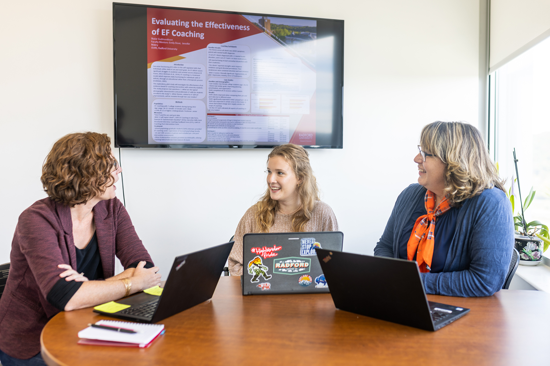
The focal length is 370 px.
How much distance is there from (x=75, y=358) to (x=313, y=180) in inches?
57.7

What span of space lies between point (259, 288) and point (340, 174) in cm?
162

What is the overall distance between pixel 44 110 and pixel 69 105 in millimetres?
158

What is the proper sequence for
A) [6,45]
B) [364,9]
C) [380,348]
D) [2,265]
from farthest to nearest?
[364,9]
[6,45]
[2,265]
[380,348]

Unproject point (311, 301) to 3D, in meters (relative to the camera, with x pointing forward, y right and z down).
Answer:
(1.32, 0.13, 0.42)

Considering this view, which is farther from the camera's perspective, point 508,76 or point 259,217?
point 508,76

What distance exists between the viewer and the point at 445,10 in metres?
2.85

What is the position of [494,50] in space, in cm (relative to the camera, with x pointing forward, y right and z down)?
(276, 163, -99)

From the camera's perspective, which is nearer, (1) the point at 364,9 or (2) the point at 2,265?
(2) the point at 2,265

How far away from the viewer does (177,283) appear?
115cm

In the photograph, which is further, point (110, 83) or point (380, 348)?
point (110, 83)

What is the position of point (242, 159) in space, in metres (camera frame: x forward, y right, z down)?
(2.70, -0.23, -0.17)

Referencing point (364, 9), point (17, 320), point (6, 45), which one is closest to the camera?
point (17, 320)

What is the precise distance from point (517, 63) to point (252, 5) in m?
1.92

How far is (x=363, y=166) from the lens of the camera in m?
2.86

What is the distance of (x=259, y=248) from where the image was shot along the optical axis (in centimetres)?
135

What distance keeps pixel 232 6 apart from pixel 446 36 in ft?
5.38

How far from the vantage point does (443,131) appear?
167cm

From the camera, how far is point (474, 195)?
156 cm

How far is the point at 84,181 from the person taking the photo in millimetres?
1455

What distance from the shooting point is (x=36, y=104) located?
95.1 inches

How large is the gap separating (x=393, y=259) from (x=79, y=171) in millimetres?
1201

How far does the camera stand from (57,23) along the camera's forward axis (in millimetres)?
2412
